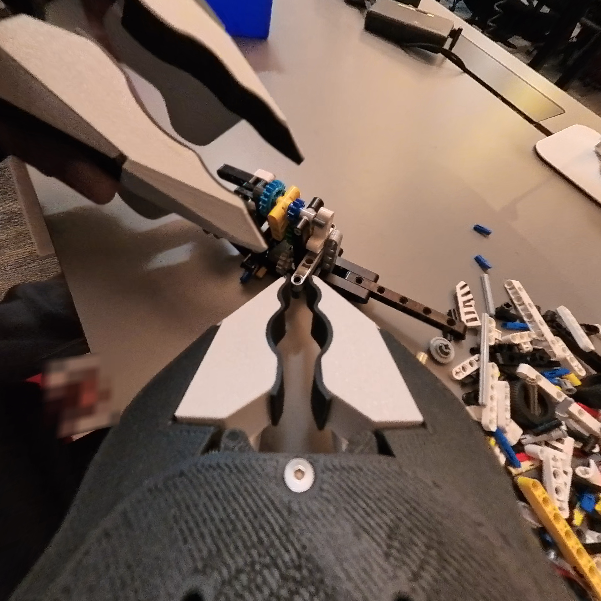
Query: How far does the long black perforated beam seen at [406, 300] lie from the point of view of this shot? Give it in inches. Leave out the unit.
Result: 6.6
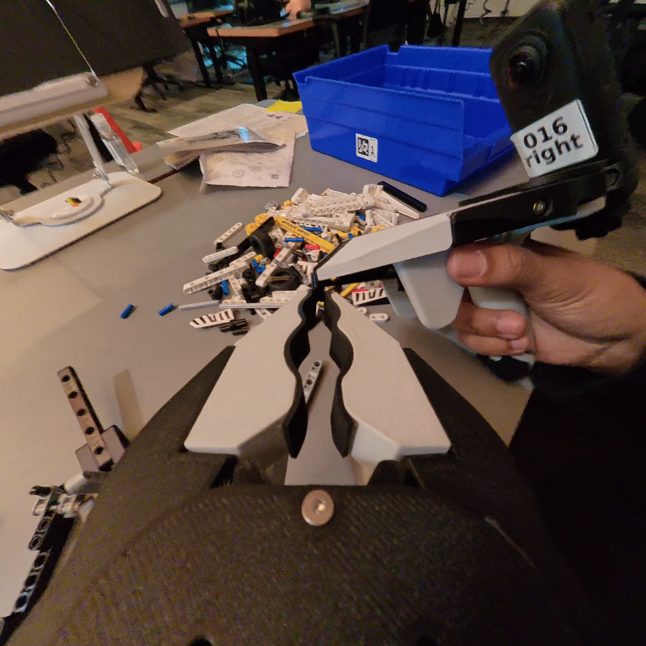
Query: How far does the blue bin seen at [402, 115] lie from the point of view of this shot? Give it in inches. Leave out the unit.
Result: 12.6
